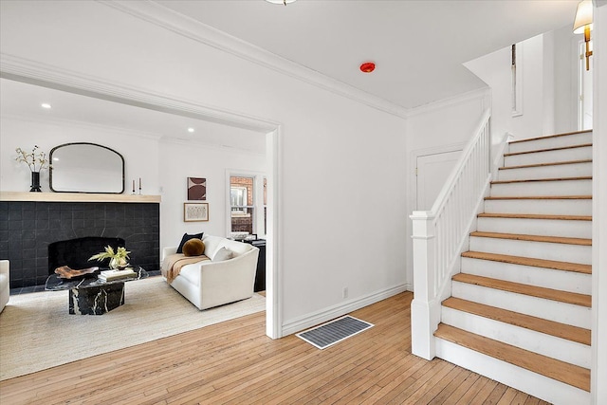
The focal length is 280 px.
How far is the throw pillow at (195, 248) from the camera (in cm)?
468.0
